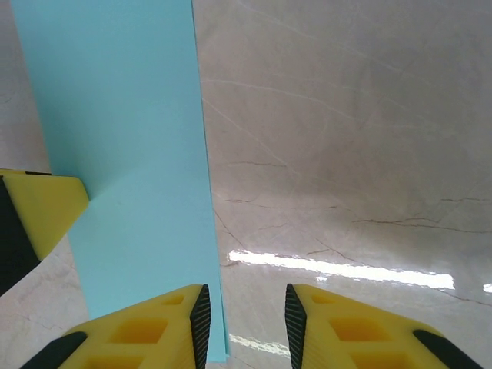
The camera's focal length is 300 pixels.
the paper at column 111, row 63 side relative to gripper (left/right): Left
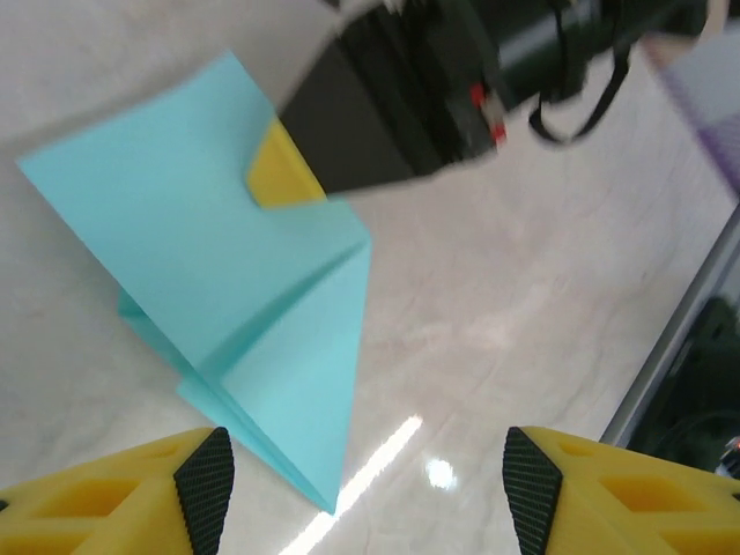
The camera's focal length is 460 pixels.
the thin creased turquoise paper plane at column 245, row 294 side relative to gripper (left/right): Left
